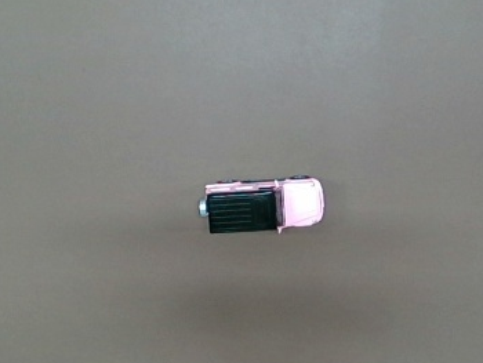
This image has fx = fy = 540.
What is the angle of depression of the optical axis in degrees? 80
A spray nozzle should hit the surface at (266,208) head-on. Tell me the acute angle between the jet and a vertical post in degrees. 8
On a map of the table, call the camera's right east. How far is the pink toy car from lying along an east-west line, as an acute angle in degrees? 3
